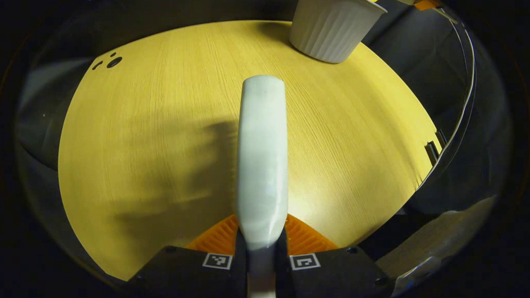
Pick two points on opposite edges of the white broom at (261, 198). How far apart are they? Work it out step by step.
True size ≈ 3.4 cm
Edge pixels: (236, 198), (288, 198)
Apparent size = 288 − 236 = 52 px
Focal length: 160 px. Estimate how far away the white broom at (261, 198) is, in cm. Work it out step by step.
Distance = focal length × true size ÷ apparent size = 160 × 3.4 ÷ 52 = 10.5 cm
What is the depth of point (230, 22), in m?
0.339
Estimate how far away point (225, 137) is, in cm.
19.6
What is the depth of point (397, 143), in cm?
24.0
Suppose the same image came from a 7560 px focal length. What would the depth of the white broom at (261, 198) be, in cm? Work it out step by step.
Distance = focal length × true size ÷ apparent size = 7560 × 3.4 ÷ 52 = 494.3 cm
